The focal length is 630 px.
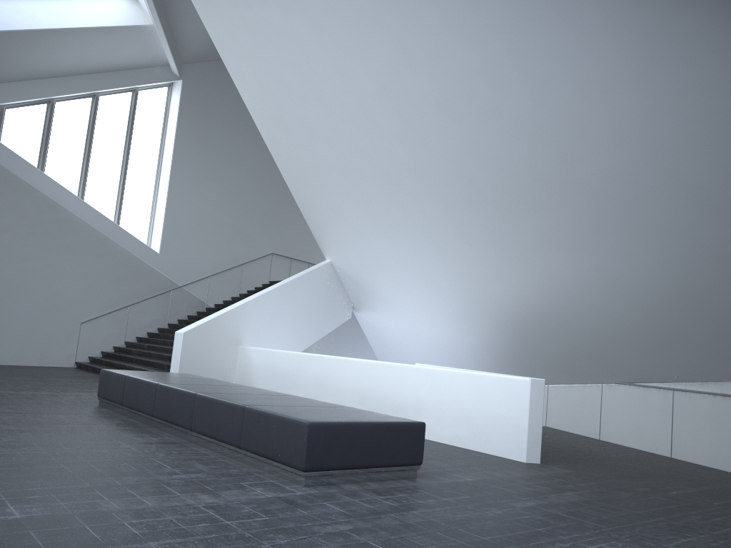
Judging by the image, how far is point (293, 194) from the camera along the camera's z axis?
16608mm

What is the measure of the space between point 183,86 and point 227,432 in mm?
17058

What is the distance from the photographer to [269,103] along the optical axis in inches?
546

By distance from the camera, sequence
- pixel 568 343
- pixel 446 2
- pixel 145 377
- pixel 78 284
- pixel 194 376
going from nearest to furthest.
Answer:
pixel 446 2, pixel 145 377, pixel 194 376, pixel 568 343, pixel 78 284

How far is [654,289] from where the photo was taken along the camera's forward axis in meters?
9.15

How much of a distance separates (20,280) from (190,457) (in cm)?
1276

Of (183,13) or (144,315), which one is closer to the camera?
(183,13)

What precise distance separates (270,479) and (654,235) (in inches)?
232

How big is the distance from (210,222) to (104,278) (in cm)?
448

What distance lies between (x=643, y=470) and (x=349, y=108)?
7.64 meters

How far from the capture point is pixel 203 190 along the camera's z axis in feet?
71.6

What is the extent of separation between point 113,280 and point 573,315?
13697 mm

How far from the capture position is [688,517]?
582 centimetres

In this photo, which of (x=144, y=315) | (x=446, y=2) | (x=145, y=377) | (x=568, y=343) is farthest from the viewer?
(x=144, y=315)

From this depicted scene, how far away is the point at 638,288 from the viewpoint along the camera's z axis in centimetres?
938

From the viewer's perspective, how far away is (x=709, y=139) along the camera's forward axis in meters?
6.83

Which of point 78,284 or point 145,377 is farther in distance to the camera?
point 78,284

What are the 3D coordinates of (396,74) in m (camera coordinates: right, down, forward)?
(0.49, -3.13, 9.93)

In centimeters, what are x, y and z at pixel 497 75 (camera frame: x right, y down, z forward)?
(176, -264, 839)

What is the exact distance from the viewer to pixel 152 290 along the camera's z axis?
66.0 feet

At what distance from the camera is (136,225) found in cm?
2033

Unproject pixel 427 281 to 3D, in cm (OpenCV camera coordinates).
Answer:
(143, 17, 1446)

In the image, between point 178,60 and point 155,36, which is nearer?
point 155,36
